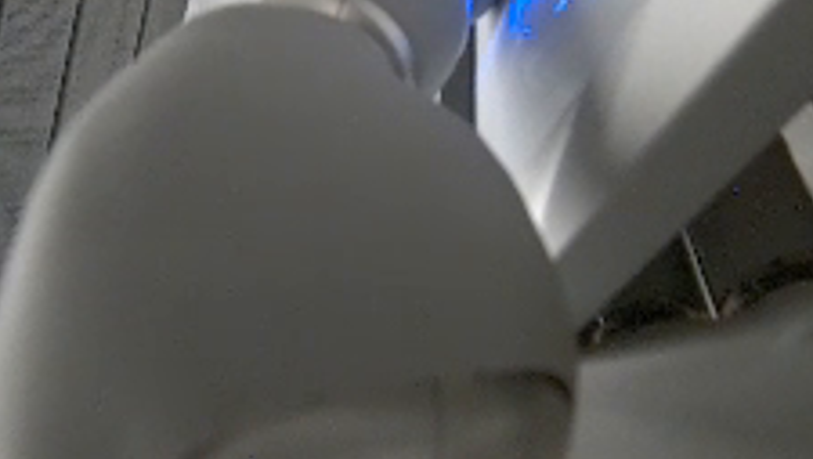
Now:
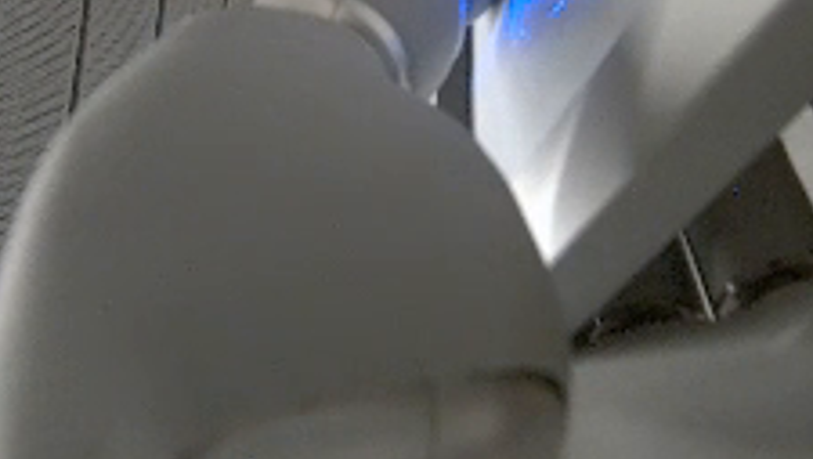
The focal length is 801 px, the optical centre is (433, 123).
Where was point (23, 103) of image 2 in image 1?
out of view
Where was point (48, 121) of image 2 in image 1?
out of view
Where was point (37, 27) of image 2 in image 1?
out of view
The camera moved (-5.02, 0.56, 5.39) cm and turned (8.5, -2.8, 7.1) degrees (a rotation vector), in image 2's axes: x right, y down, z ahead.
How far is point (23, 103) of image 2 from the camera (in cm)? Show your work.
In image 1: out of view, so can't triangulate
Depth: about 149.9 cm
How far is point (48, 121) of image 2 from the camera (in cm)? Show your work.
In image 1: out of view, so can't triangulate
Depth: about 155.6 cm
